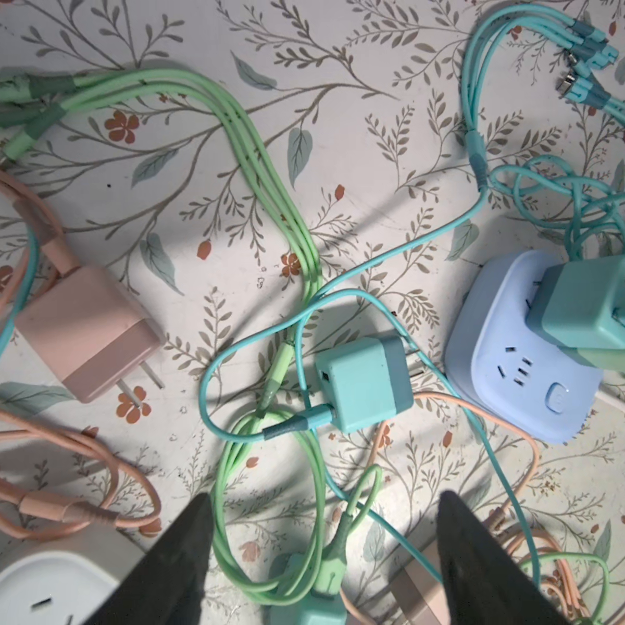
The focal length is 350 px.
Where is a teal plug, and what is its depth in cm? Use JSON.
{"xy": [363, 374], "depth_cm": 18.6}
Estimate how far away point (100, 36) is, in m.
0.175
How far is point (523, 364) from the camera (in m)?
0.210
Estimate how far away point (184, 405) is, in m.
0.188
